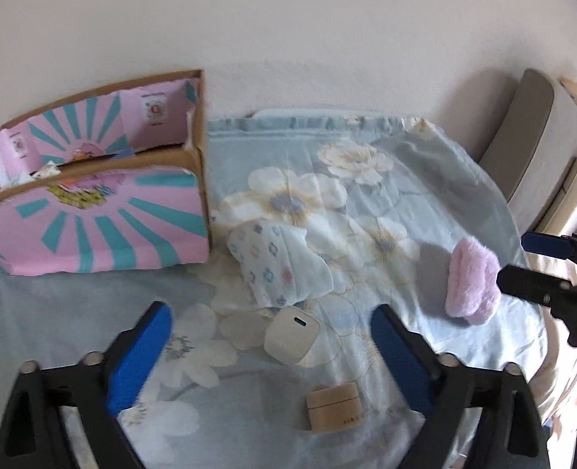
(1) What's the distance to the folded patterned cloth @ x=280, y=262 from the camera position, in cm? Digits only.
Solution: 18.4
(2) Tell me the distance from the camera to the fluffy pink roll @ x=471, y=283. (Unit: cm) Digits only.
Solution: 18.9
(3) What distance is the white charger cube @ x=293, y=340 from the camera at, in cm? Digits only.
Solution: 15.1
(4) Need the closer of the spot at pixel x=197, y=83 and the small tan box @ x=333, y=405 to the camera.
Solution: small tan box @ x=333, y=405
